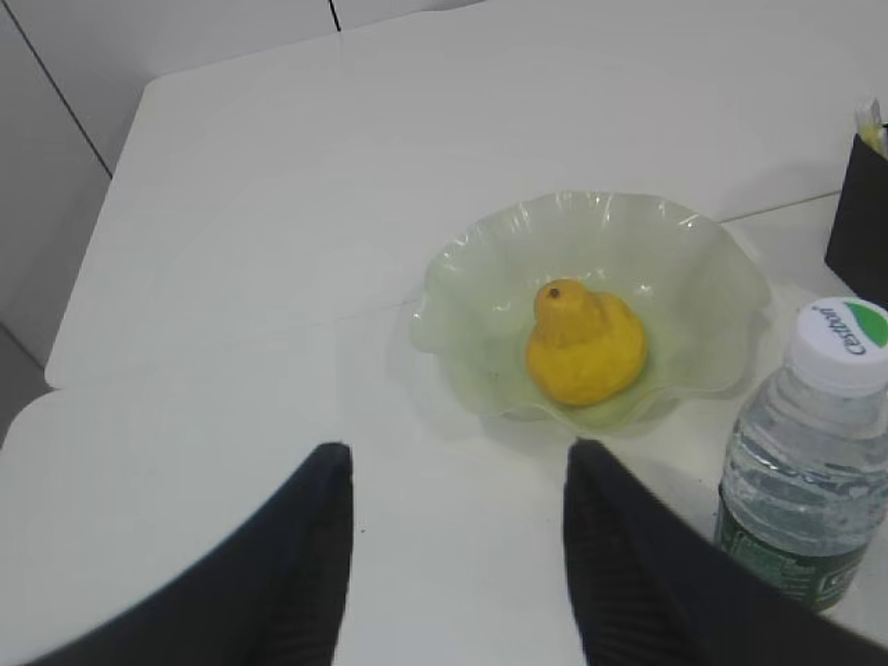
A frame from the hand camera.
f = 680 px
Q1. The pear is to the right of the end effector, true?
(a) Yes
(b) No
A1. a

Q2. How far does the TCP still need to travel forward to reach the level of the pear?
(a) 6.2 inches
(b) 10.4 inches
A2. b

Q3. What forward distance along the approach axis separates the fingertips from the ruffled green plate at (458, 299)?
(a) 14.0 inches
(b) 7.3 inches
A3. a

Q4. Estimate how far the ruffled green plate sits to the left or right of the gripper tips. Use inches.
A4. 0.2 inches to the right

